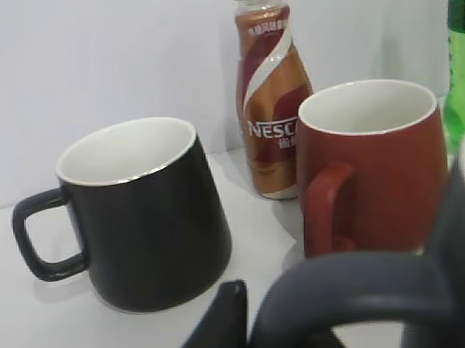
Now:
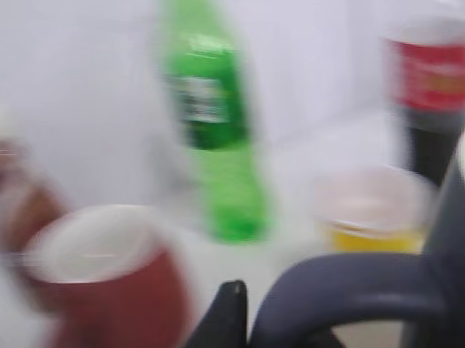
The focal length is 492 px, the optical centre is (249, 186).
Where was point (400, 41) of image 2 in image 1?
out of view
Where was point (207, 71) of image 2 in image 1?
out of view
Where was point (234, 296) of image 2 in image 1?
on the gripper
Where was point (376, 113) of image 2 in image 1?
out of view
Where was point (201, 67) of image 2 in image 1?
out of view
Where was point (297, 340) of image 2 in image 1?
on the gripper
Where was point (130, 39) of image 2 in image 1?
out of view
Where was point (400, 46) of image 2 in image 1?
out of view
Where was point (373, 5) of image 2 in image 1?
out of view
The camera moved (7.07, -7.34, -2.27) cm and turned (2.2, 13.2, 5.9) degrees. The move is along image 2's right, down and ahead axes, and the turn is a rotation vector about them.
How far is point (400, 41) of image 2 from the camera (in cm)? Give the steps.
In image 1: out of view, so can't triangulate
Depth by eye ~ 37.9 cm
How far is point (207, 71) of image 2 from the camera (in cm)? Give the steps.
In image 1: out of view, so can't triangulate
Depth by eye ~ 34.2 cm
